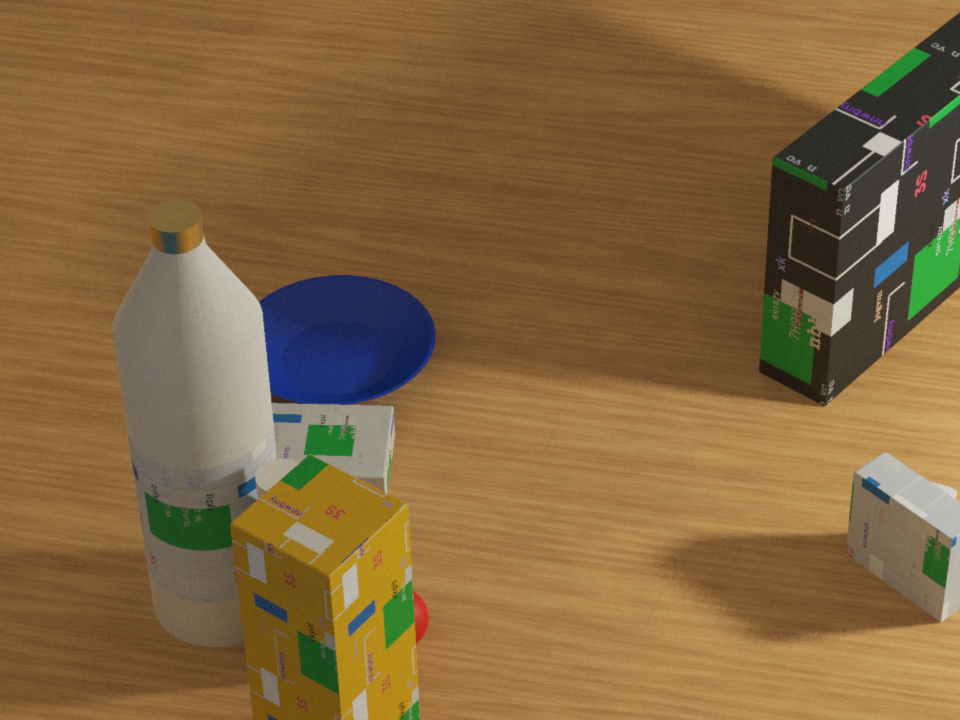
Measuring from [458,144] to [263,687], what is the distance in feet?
2.161

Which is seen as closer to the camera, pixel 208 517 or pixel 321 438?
pixel 208 517

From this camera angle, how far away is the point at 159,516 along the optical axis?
5.234 ft

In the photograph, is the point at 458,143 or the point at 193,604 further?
the point at 458,143

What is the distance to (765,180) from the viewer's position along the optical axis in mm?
2012

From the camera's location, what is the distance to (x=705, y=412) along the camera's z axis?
1.815 m

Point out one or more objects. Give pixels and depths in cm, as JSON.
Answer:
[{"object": "box", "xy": [906, 534], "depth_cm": 164.7}, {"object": "bottle", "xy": [193, 421], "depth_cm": 153.3}]

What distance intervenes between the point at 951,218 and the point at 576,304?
0.901 ft

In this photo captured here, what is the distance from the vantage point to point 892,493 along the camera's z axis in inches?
64.77

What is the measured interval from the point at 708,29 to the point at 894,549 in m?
0.643

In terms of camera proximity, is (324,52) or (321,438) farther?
(324,52)

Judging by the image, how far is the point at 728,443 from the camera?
179.1 cm

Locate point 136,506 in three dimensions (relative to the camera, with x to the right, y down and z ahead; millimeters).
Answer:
(-230, 98, 1758)

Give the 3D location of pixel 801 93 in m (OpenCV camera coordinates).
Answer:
(0.257, -0.213, 2.097)

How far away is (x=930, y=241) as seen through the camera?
6.016 ft

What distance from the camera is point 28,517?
1.752 m

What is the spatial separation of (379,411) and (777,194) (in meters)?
0.305

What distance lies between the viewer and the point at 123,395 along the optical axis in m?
1.556
